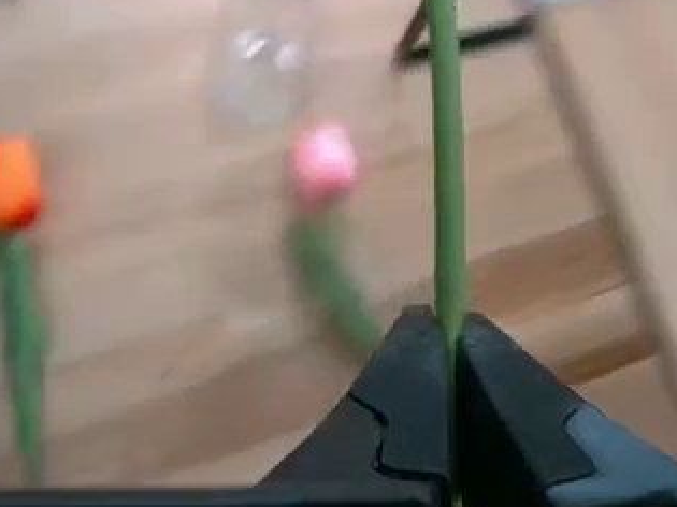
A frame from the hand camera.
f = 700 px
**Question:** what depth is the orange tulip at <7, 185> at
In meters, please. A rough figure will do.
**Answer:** around 0.34m

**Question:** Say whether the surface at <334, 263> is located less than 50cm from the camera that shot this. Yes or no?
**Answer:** yes

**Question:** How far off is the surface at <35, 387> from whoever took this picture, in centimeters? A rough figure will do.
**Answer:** around 35cm

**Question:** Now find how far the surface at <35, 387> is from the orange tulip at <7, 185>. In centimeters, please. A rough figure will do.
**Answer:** around 10cm

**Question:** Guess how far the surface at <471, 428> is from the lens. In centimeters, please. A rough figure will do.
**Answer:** around 8cm

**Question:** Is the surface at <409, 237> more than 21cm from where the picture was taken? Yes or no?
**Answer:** yes

